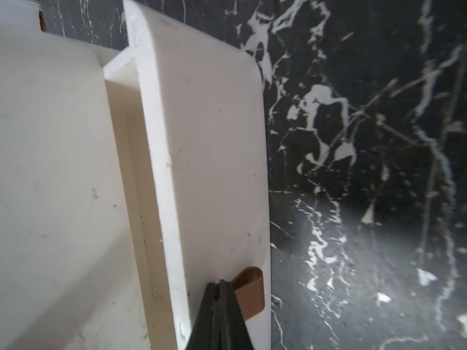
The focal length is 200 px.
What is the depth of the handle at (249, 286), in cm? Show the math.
Actual size: about 2.6 cm
Opposite edges: (243, 269), (259, 313)
Size in the image = sqrt((259 - 243)^2 + (313 - 269)^2) = 47 px
Distance from the camera = focal length * actual size / size in the image = 200 * 2.6 / 47 = 11.1 cm
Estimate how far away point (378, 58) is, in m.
0.09
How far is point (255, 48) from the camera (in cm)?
12.4
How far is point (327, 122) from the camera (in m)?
0.10
